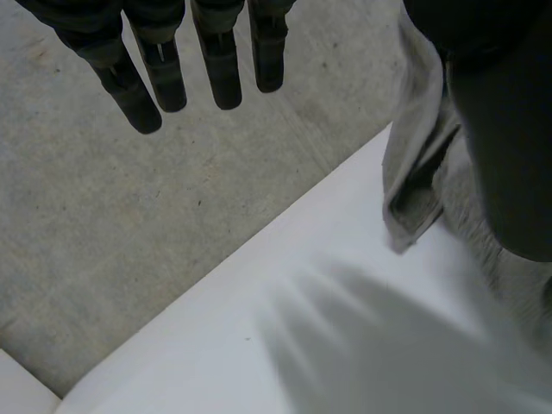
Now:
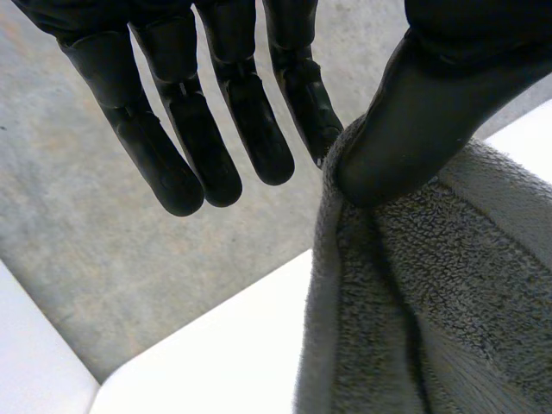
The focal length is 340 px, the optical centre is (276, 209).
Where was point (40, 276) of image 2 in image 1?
out of view
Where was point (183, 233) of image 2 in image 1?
[134, 201]
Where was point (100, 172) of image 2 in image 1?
[14, 138]
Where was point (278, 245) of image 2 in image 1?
[256, 202]
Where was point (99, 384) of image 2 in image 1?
[60, 399]
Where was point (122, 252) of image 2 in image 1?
[63, 235]
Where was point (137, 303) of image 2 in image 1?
[93, 295]
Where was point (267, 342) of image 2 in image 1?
[239, 315]
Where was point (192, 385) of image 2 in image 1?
[147, 385]
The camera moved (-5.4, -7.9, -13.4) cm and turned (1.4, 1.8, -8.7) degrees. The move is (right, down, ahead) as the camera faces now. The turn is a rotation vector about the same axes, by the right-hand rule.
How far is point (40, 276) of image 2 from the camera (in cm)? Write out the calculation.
Same point in image 1: out of view, so can't triangulate
Depth: about 60.0 cm
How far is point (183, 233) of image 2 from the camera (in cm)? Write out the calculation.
Same point in image 1: (134, 201)
Lens distortion: small
With the camera's turn undone = (134, 201) rotated by (-1.4, -1.8, 8.7) degrees = (124, 187)
Parallax in x = 124 - 183 = -59 px
Pixels from centre = 124 - 276 = -152 px
Depth = (focal length * move right - pixels from centre * move ahead) / parallax = (340 * (-5.4) - (-152) * (-13.4)) / (-59) = (-1836 - 2036.8) / (-59) = -3872.8 / (-59) = 65.6 cm
